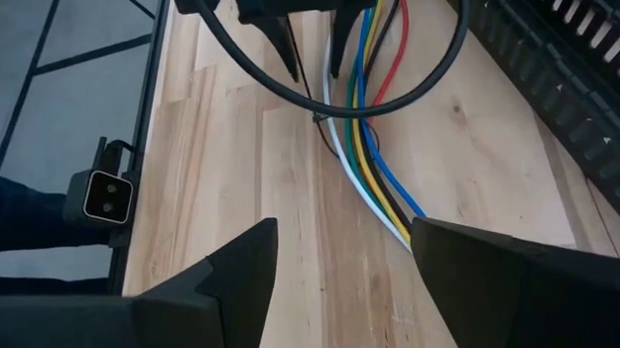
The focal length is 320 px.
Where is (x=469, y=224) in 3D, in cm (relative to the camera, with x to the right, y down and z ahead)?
(11.3, 3.6, 22.5)

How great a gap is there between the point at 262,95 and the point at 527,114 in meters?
0.230

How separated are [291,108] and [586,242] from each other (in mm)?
246

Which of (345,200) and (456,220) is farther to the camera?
(345,200)

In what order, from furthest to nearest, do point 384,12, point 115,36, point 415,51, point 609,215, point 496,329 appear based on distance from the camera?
point 115,36, point 384,12, point 415,51, point 609,215, point 496,329

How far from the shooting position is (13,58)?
2142mm

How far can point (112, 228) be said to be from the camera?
31.9 centimetres

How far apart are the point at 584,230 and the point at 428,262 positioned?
6.80 inches

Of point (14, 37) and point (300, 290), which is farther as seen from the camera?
point (14, 37)

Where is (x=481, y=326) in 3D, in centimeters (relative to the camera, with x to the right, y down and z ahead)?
(4.1, 3.6, 7.5)

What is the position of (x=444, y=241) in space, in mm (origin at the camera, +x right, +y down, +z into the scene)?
(39, 19, 91)

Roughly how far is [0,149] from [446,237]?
253.3 centimetres

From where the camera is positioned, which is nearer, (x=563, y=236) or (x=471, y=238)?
(x=471, y=238)

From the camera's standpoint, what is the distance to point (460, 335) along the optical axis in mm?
83

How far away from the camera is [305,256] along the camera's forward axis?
254 millimetres

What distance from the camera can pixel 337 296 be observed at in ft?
0.775

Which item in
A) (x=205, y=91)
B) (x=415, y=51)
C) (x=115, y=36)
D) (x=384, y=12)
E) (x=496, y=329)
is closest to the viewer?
(x=496, y=329)

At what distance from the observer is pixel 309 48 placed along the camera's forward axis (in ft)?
1.065

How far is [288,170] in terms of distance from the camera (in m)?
0.285

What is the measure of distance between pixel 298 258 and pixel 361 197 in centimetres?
7.0

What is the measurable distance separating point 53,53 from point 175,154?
236.7 cm

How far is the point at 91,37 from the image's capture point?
1.945m

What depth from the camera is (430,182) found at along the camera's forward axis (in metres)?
0.243
